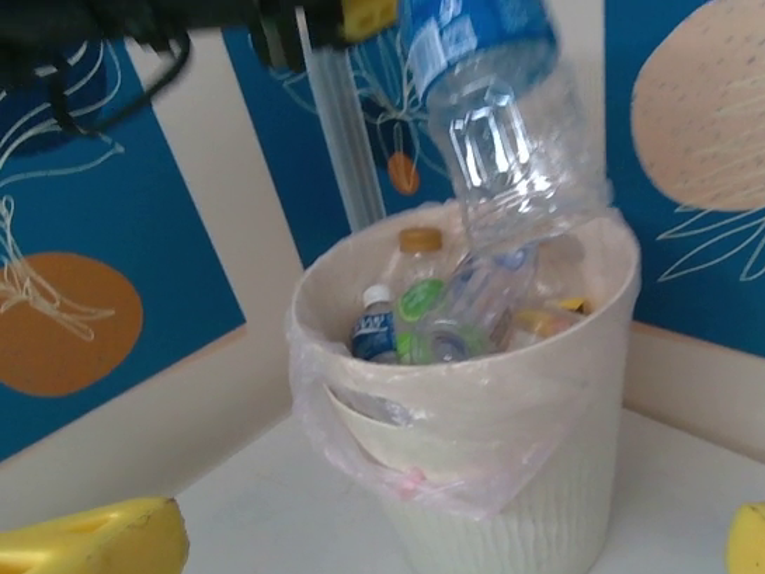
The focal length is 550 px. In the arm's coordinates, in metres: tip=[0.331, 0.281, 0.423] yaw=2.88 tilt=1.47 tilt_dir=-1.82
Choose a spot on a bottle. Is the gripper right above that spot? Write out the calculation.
Bottle: pixel (513, 134)
Going straight down, the gripper lands: below the image
Gap right in the image ≈ 0.029 m
Gap up in the image ≈ 0.186 m
Image right, in the arm's axes = (cos(yaw), sin(yaw)) = (cos(2.88), sin(2.88)) = (-0.966, 0.259)
Image up, in the arm's axes = (-sin(yaw), cos(yaw)) = (-0.259, -0.966)
Move = gap right · image right + gap up · image up = 0.029 · (-0.966, 0.259) + 0.186 · (-0.259, -0.966) = (-0.076, -0.172) m
Goal = tip + move = (0.331, 0.281) + (-0.076, -0.172) = (0.255, 0.109) m
Distance to move = √((-0.076)² + (-0.172)²) = 0.188 m
Lined up (within 0.02 m)? 0.188 ≥ 0.02, so no
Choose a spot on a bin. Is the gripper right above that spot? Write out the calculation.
Bin: pixel (490, 472)
Going straight down, the gripper lands: below the image
Gap right in the image ≈ -0.004 m
Gap up in the image ≈ 0.194 m
Image right, in the arm's axes = (cos(yaw), sin(yaw)) = (cos(2.88), sin(2.88)) = (-0.966, 0.259)
Image up, in the arm's axes = (-sin(yaw), cos(yaw)) = (-0.259, -0.966)
Move = gap right · image right + gap up · image up = -0.004 · (-0.966, 0.259) + 0.194 · (-0.259, -0.966) = (-0.046, -0.188) m
Goal = tip + move = (0.331, 0.281) + (-0.046, -0.188) = (0.285, 0.093) m
Distance to move = √((-0.046)² + (-0.188)²) = 0.194 m
Lined up (within 0.02 m)? 0.194 ≥ 0.02, so no
